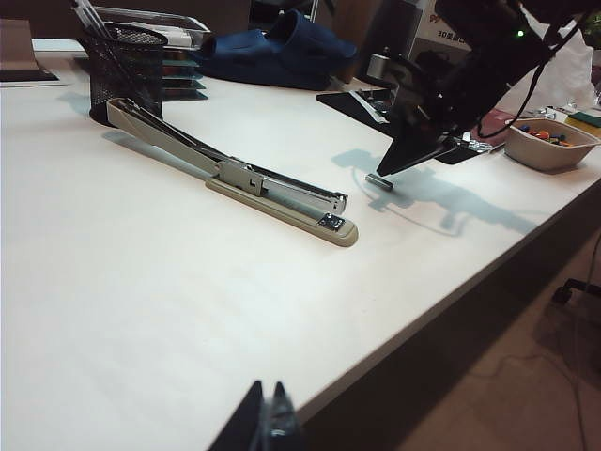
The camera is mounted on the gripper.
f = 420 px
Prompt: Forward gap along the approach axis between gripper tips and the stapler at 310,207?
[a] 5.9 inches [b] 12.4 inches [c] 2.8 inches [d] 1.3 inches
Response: [b]

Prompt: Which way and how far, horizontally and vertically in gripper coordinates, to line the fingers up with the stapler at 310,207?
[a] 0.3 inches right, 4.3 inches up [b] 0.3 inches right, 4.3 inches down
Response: [b]

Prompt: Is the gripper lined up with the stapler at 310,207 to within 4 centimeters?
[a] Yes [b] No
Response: [b]

